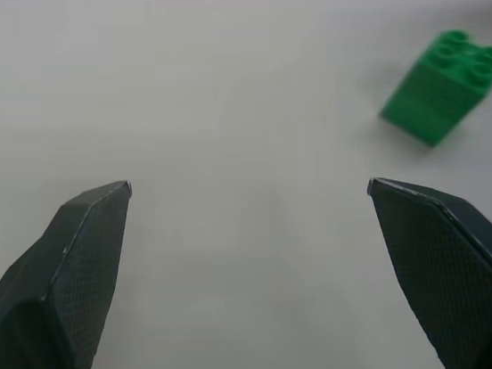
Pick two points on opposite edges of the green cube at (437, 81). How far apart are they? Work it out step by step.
Physical span ≈ 3.0 cm
Edges: (415, 64), (473, 107)
Apparent span = √((473 - 415)² + (107 - 64)²) = 72 px
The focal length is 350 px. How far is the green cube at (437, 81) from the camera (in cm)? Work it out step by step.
Distance from the camera = focal length × physical span / apparent span = 350 × 3.0 / 72 = 14.6 cm
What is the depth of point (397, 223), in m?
0.086
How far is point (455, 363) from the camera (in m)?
0.066
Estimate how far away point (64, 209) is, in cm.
7.3
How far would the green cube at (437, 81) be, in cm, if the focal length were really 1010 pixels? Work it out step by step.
Distance from the camera = focal length × physical span / apparent span = 1010 × 3.0 / 72 = 42.1 cm
